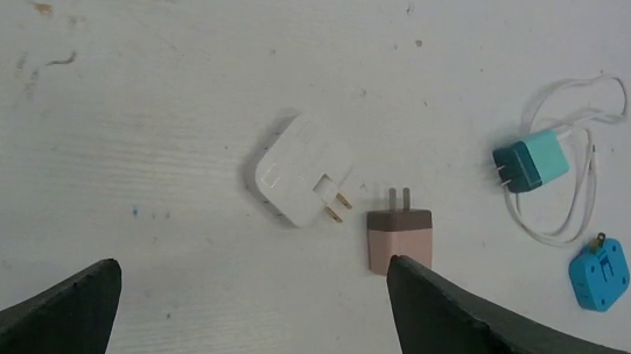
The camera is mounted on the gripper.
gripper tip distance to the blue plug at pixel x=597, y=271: 415mm
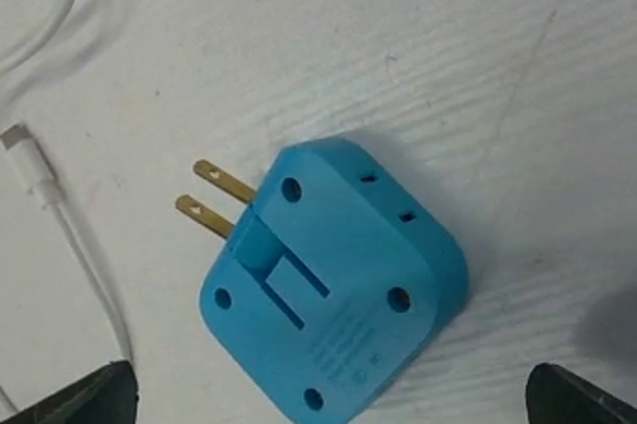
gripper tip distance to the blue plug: 29mm
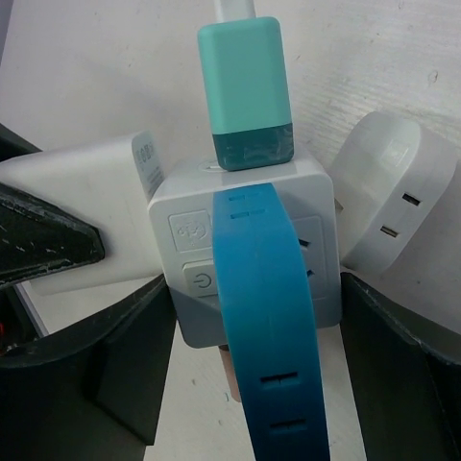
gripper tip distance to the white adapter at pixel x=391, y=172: 64mm
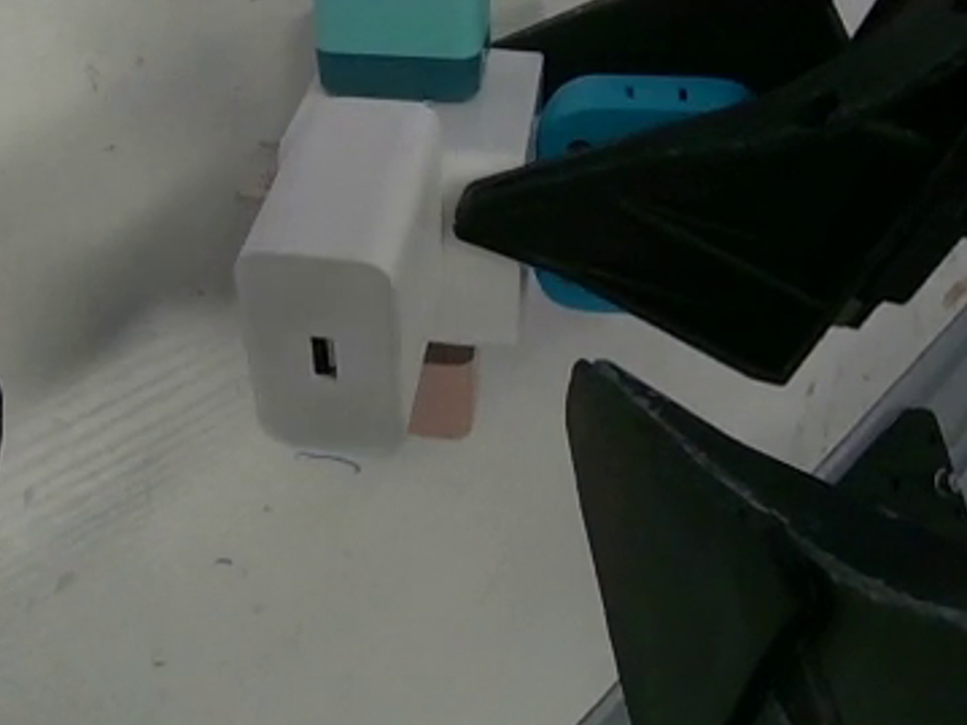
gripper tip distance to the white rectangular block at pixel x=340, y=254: 51mm
